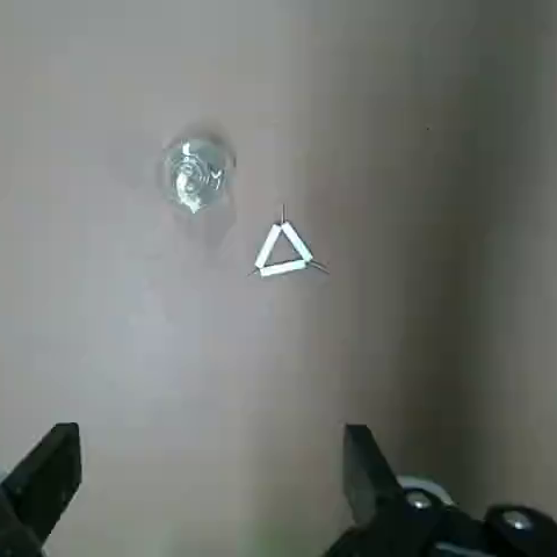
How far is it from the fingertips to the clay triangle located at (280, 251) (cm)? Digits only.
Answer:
42
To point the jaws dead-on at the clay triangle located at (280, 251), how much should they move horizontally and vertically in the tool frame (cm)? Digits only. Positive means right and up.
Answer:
5, 4
